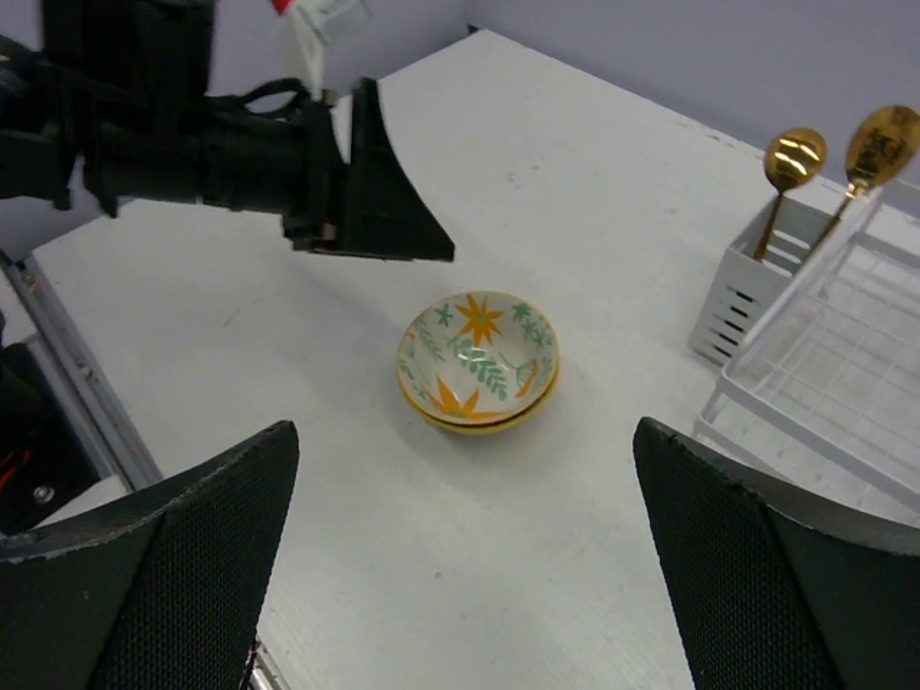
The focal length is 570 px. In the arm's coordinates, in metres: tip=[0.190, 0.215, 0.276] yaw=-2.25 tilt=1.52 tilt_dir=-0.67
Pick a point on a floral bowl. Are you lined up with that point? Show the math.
Floral bowl: pixel (477, 358)
Spot straight below the gripper: (507, 633)
Gap right in the picture ≈ -0.018 m
Gap up in the picture ≈ 0.205 m
Picture right, in the arm's axes = (cos(yaw), sin(yaw)) = (cos(-2.25), sin(-2.25)) = (-0.628, -0.778)
Picture up, in the arm's axes = (-sin(yaw), cos(yaw)) = (0.778, -0.628)
Move = gap right * picture right + gap up * picture up = -0.018 * (-0.628, -0.778) + 0.205 * (0.778, -0.628) = (0.171, -0.115) m
New position = tip + move = (0.190, 0.215) + (0.171, -0.115) = (0.361, 0.100) m
Distance to move = sqrt(0.171^2 + (-0.115)^2) = 0.206 m
Lined up (within 0.02 m)? 0.206 >= 0.02, so no
